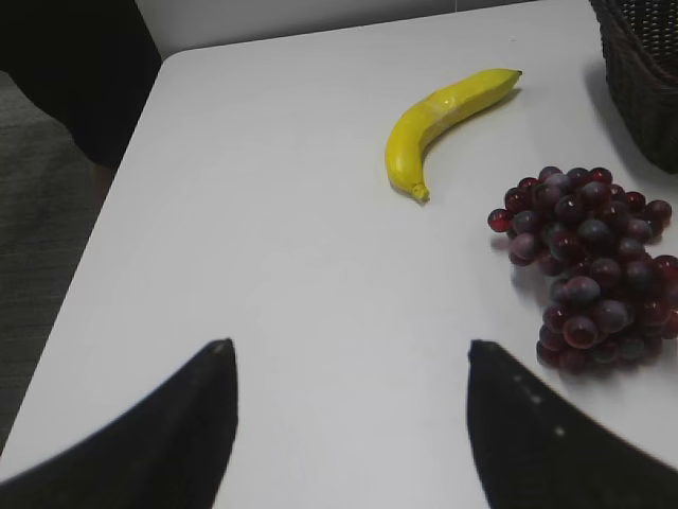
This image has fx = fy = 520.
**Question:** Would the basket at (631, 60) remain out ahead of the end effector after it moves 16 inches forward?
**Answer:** No.

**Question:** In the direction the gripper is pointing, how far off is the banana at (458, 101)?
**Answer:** 15.5 inches forward.

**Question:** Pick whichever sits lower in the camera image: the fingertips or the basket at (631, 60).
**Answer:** The fingertips.

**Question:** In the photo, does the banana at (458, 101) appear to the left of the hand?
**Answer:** No.

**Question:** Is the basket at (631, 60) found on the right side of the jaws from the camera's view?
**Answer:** Yes.

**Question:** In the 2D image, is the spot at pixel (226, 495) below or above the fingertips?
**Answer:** Below.

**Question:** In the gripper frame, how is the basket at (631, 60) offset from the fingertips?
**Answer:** 8.0 inches right, 2.4 inches up, 11.6 inches forward.

